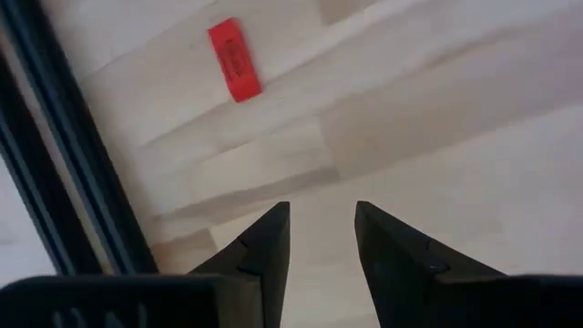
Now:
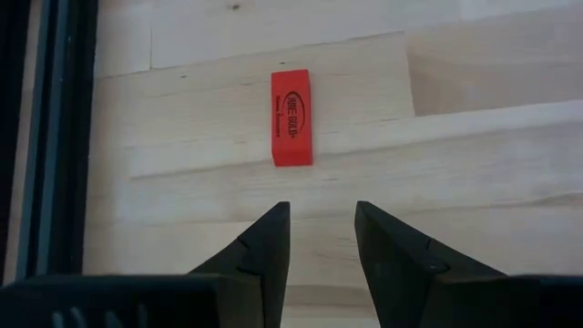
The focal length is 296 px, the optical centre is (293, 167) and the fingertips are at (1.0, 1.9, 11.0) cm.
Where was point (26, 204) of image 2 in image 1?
[81, 191]
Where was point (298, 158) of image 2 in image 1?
[250, 91]
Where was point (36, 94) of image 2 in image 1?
[45, 111]
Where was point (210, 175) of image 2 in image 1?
[195, 125]
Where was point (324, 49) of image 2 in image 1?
out of view
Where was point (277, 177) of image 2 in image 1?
[241, 109]
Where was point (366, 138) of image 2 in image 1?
[295, 58]
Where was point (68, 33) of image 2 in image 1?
[37, 47]
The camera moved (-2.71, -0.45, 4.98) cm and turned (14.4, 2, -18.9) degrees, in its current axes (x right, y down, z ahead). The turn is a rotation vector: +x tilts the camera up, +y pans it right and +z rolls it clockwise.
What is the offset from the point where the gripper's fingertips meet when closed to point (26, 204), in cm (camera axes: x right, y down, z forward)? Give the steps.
Same point in image 1: (81, 191)
Lens distortion: small
With the camera's turn undone = (81, 191) rotated by (-14.4, -2, 18.9) degrees = (51, 192)
Disparity in x = 51 − 26 = 25 px
Pixels from centre = 51 − 293 = -242 px
Depth = (focal length × move right − pixels from centre × move ahead) / disparity = (296 × (-2.71) − (-242) × 4.98) / 25 = (-802.16 − (-1205.16)) / 25 = 403 / 25 = 16.1 cm
Right of the camera ≈ -14.7 cm
Down from the camera ≈ 2.1 cm
From the fingertips = (right, down, depth) − fingertips = (-14.7, 2.1, 16.1) − (1.0, 1.9, 11.0) = (-15.7, 0.2, 5.1) cm
Would the fingertips close on that exact spot? no
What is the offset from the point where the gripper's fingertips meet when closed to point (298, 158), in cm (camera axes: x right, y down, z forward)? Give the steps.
Same point in image 1: (250, 91)
Lens distortion: small
With the camera's turn undone = (250, 91) rotated by (-14.4, -2, 18.9) degrees = (255, 154)
Disparity in x = 255 − 298 = -43 px
Pixels from centre = 255 − 293 = -38 px
Depth = (focal length × move right − pixels from centre × move ahead) / disparity = (296 × (-2.71) − (-38) × 4.98) / (-43) = (-802.16 − (-189.24)) / (-43) = -612.92 / (-43) = 14.3 cm
Right of the camera = (x − centre x) × depth / focal length = (298 − 293) × 14.3 / 296 = 0.2 cm
Down from the camera = (y − centre y) × depth / focal length = (158 − 167) × 14.3 / 296 = -0.4 cm
From the fingertips = (right, down, depth) − fingertips = (0.2, -0.4, 14.3) − (1.0, 1.9, 11.0) = (-0.8, -2.3, 3.3) cm
Would the fingertips close on that exact spot? no
